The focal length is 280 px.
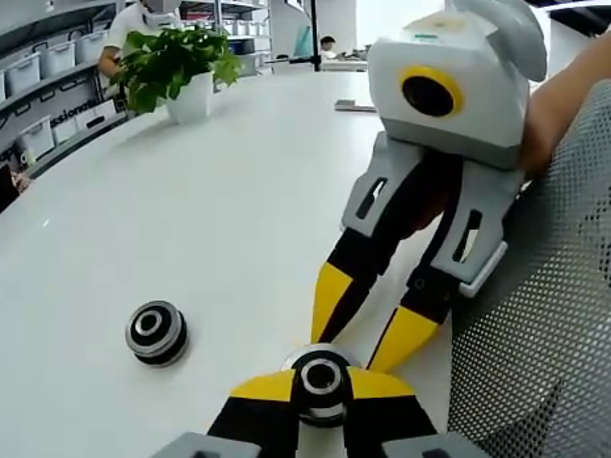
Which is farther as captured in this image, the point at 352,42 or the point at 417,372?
the point at 352,42

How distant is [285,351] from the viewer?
0.504ft

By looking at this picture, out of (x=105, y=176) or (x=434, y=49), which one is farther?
(x=105, y=176)

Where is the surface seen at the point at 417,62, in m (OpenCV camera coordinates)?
(0.042, -0.068, 0.090)

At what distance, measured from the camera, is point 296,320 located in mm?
171

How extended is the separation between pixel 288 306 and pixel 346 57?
4.664 meters

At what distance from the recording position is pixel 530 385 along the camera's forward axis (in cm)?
9.4

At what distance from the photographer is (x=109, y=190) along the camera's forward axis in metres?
0.388

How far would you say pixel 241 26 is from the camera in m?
3.153

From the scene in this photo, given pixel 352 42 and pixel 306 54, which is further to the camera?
pixel 352 42

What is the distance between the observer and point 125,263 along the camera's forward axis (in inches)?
9.14

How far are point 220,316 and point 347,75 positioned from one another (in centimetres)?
146.5

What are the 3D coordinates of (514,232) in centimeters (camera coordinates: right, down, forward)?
(13.8, 0.1, 14.6)

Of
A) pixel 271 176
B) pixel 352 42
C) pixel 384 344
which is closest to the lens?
pixel 384 344

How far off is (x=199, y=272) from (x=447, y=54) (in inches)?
8.60

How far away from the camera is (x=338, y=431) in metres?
0.111

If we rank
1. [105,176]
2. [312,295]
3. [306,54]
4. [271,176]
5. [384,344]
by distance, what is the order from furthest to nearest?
1. [306,54]
2. [105,176]
3. [271,176]
4. [312,295]
5. [384,344]

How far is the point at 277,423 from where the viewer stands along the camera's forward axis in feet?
0.230

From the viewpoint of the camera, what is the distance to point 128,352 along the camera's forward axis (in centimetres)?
15.4

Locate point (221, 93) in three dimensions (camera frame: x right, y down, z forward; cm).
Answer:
(-39.4, -61.6, 112.4)

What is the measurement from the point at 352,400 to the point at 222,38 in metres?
0.803

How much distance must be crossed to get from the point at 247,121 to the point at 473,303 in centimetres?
57.6

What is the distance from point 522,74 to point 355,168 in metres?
0.262
